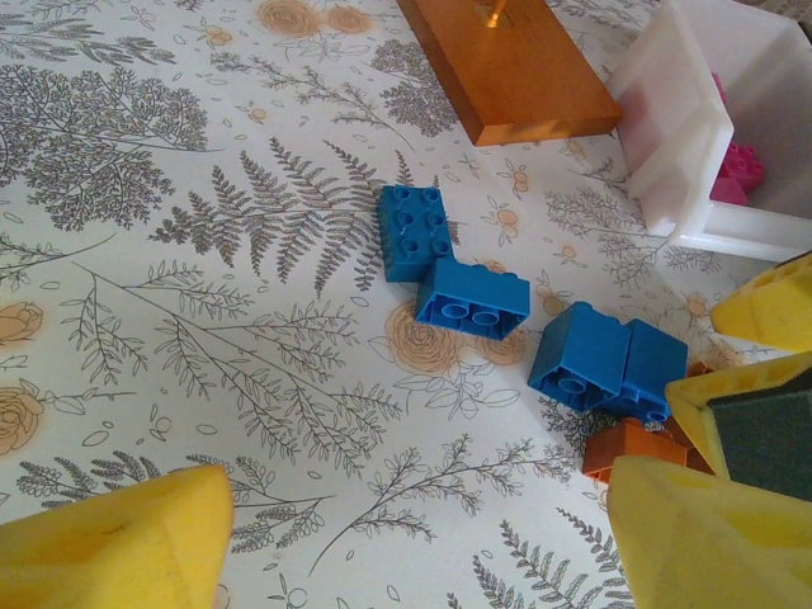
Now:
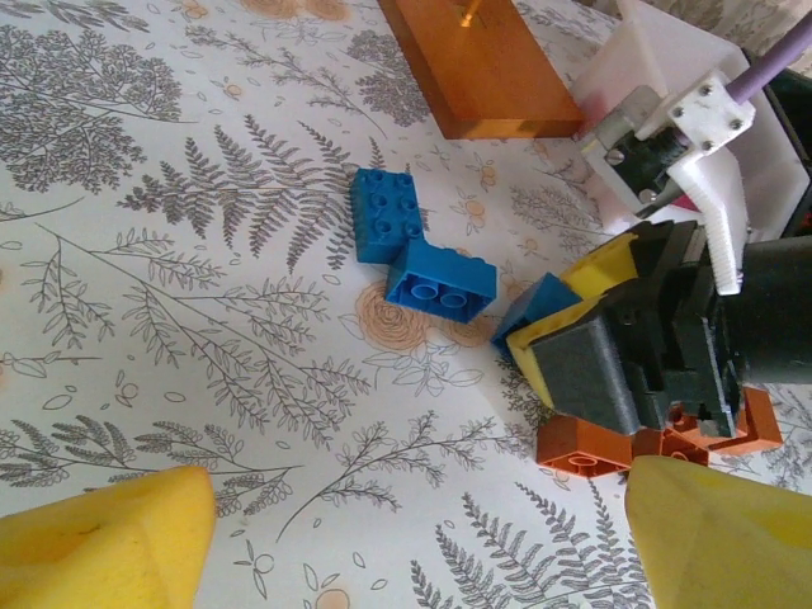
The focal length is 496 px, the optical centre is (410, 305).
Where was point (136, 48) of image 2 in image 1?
[164, 81]
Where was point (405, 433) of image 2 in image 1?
[439, 458]
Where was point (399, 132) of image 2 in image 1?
[425, 143]
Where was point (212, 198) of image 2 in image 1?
[239, 225]
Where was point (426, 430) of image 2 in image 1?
[461, 455]
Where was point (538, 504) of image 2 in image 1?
[582, 531]
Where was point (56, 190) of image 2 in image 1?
[91, 228]
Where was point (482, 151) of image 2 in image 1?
[514, 156]
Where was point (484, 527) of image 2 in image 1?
[524, 556]
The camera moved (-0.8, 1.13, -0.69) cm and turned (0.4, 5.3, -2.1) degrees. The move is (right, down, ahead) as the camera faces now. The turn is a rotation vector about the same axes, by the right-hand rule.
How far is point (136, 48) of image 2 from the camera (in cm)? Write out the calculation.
Same point in image 1: (164, 81)
Lens distortion: small
Without the rotation = (164, 81) rotated by (-0.4, -5.3, 2.1) degrees = (114, 64)
Shift in x = 114 - 136 = -22 px
Pixels from centre = 114 - 410 = -296 px
Depth = (focal length * move right - pixels from centre * move ahead) / shift = (496 * (-0.8) - (-296) * (-0.69)) / (-22) = (-396.8 - 204.24) / (-22) = -601.04 / (-22) = 27.3 cm
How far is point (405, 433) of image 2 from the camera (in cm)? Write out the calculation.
Same point in image 1: (439, 458)
Lens distortion: small
Without the rotation = (439, 458) rotated by (-0.4, -5.3, 2.1) degrees = (387, 462)
Shift in y = 462 - 433 = 29 px
Pixels from centre = 462 - 305 = 157 px
Depth = (focal length * move down - pixels from centre * move ahead) / shift = (496 * 1.13 - 157 * (-0.69)) / 29 = (560.48 - (-108.33)) / 29 = 668.81 / 29 = 23.1 cm
